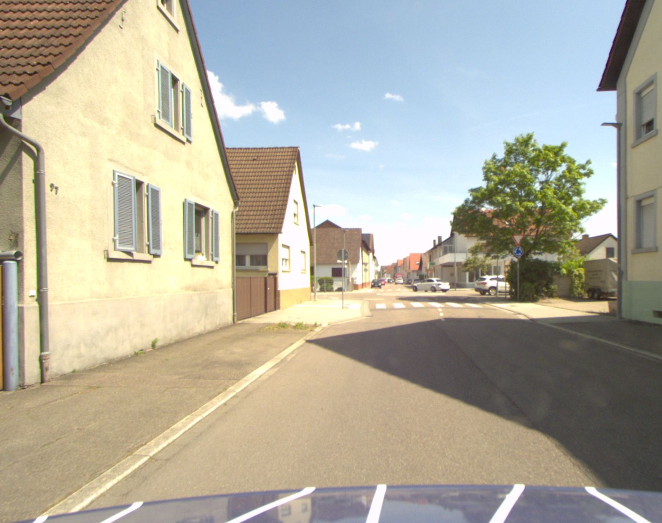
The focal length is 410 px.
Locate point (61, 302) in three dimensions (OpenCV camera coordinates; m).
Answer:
(-4.08, 0.66, 6.87)

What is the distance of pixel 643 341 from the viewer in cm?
869

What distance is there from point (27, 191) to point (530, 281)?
24.0 m

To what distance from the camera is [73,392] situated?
21.0 feet

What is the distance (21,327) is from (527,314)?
16067 mm

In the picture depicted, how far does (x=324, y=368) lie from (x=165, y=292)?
438 centimetres

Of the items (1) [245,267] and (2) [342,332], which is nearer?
(2) [342,332]

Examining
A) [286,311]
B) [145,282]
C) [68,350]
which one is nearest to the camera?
[68,350]

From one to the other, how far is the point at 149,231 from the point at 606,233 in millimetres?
50993

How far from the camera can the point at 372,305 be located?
77.0 feet

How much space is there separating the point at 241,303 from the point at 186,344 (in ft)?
14.4

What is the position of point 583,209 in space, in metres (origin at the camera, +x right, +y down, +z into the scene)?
(15.08, -3.10, 22.59)

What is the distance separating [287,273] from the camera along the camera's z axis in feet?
69.0

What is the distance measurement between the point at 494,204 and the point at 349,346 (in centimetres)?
1768

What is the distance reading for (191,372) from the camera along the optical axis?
763cm

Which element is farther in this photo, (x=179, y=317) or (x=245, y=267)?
(x=245, y=267)

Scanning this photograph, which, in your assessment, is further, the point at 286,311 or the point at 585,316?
the point at 286,311

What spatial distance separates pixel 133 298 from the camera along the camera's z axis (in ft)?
28.2

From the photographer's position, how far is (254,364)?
26.8 feet

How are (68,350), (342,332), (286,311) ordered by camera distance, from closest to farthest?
(68,350) < (342,332) < (286,311)

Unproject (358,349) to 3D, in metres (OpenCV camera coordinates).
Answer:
(0.72, 2.07, 9.39)

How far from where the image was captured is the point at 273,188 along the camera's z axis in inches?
858

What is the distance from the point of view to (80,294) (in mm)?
7265
